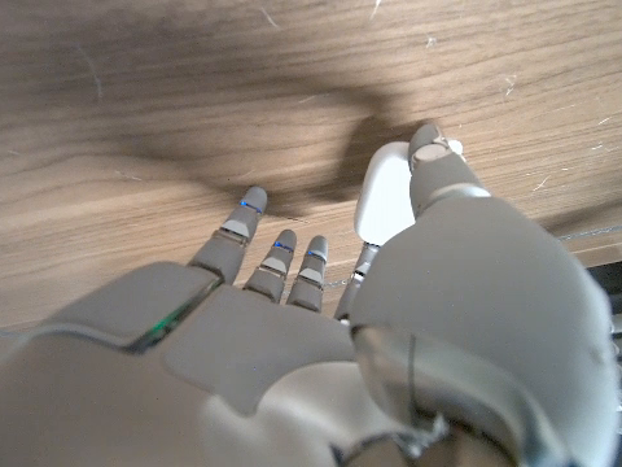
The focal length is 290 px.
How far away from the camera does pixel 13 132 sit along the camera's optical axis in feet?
0.431

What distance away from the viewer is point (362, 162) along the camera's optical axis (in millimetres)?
184

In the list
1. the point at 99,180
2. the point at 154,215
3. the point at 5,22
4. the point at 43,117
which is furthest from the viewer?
the point at 154,215

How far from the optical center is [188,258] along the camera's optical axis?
261 millimetres

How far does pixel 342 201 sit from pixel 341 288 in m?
0.219

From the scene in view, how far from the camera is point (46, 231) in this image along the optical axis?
0.637 feet

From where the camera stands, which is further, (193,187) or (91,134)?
(193,187)

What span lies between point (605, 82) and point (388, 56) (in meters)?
0.135

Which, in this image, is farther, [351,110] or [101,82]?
[351,110]

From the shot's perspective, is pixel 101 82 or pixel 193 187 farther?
pixel 193 187

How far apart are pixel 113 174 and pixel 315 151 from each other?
0.360ft

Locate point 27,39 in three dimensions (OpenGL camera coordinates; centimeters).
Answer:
(-9.4, 6.0, -10.3)

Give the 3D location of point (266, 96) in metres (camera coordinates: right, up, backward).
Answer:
(-0.020, 0.057, -0.134)

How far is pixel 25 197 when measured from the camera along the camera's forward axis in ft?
0.544

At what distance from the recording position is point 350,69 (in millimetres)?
128

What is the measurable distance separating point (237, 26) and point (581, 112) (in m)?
0.205

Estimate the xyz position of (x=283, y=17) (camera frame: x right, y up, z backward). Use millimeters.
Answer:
(-10, 72, -107)

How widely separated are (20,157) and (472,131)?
0.783 ft

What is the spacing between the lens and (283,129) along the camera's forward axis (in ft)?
0.495

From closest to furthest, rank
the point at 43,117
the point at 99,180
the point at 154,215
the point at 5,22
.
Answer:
the point at 5,22 < the point at 43,117 < the point at 99,180 < the point at 154,215

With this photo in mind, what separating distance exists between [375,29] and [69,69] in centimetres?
11.6

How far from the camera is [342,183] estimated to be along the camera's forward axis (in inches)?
7.85

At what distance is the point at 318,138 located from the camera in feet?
0.525
